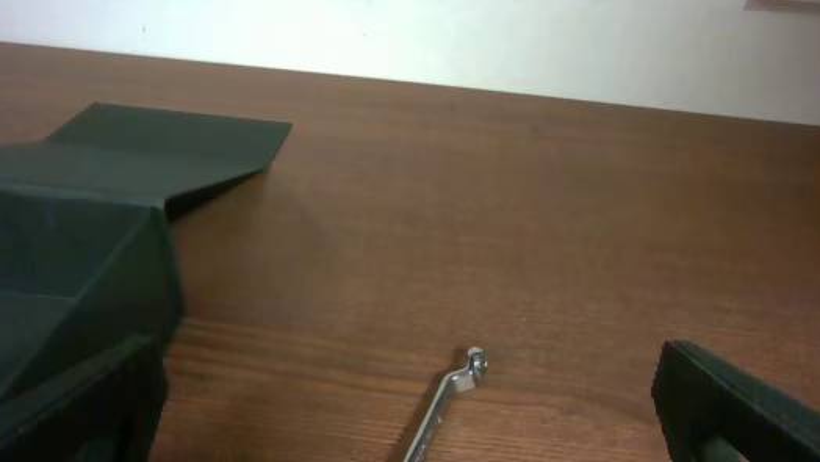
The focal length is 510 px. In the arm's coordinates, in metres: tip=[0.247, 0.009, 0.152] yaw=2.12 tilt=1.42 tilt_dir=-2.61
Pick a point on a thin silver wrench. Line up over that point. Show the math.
Thin silver wrench: pixel (460, 381)
Where the gripper would land: below the picture
Gap right in the picture: about 0.043 m
Gap up in the picture: about 0.112 m
Picture right, in the arm's axes = (cos(yaw), sin(yaw)) = (cos(2.12), sin(2.12)) = (-0.522, 0.853)
Picture up, in the arm's axes = (-sin(yaw), cos(yaw)) = (-0.853, -0.522)
Move = gap right * picture right + gap up * picture up = 0.043 * (-0.522, 0.853) + 0.112 * (-0.853, -0.522) = (-0.118, -0.022) m
Goal = tip + move = (0.247, 0.009) + (-0.118, -0.022) = (0.129, -0.013) m
Length of the move = sqrt((-0.118)^2 + (-0.022)^2) = 0.120 m
Lined up already (within 0.02 m)? 0.120 >= 0.02, so no
